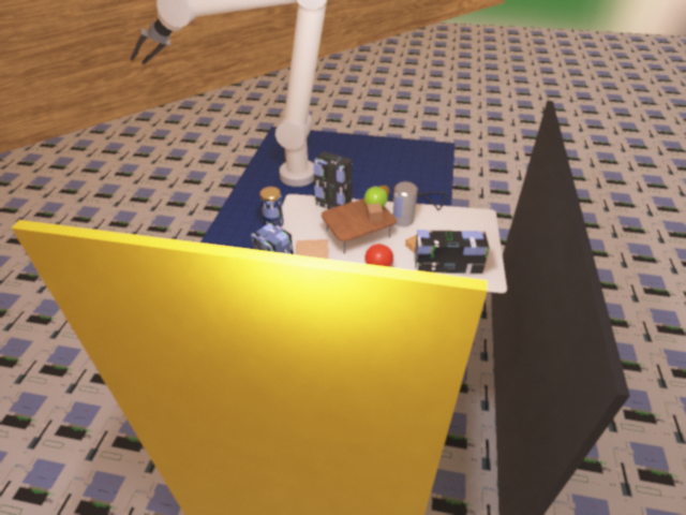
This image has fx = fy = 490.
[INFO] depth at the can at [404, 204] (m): 1.40
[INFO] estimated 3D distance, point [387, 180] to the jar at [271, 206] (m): 0.45
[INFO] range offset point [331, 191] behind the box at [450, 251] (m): 0.21
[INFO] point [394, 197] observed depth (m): 1.41
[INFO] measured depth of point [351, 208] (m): 1.43
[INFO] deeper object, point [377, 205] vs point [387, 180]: point [387, 180]
